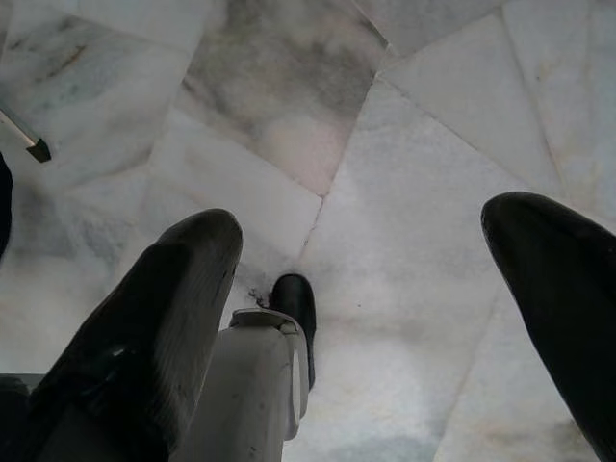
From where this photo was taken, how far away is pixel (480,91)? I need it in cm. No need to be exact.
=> 65 centimeters.
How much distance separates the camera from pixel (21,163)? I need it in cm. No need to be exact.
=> Around 67 centimeters.
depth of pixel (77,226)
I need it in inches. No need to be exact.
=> 26 inches or so.
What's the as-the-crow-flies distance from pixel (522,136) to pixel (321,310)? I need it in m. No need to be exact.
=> About 0.44 meters, straight-line.
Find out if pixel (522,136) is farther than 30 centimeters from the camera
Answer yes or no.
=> Yes
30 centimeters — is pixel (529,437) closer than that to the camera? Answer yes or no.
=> No
